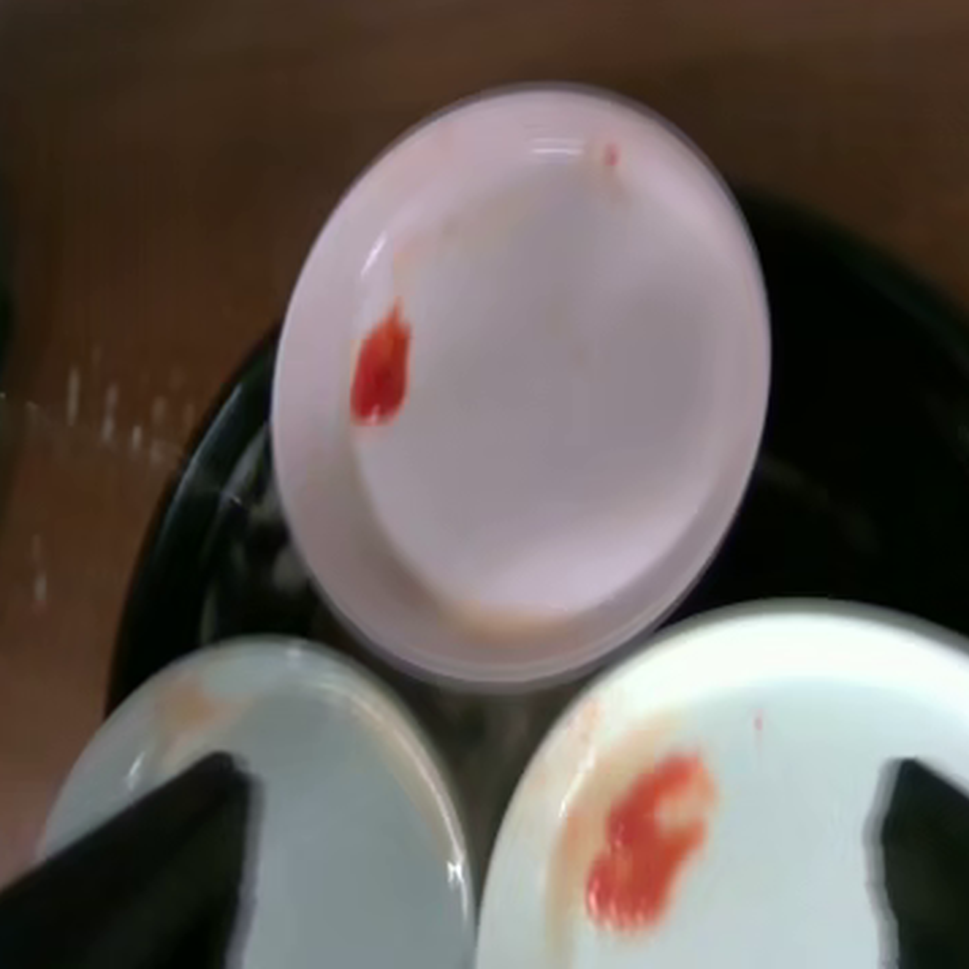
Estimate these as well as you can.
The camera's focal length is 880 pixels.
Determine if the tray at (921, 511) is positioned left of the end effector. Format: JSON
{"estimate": false}
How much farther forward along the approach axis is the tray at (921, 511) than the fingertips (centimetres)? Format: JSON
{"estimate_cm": 14.0}
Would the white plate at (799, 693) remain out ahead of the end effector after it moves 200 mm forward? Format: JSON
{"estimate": false}
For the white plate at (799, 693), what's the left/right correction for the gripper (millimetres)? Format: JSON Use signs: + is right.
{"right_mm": 62}
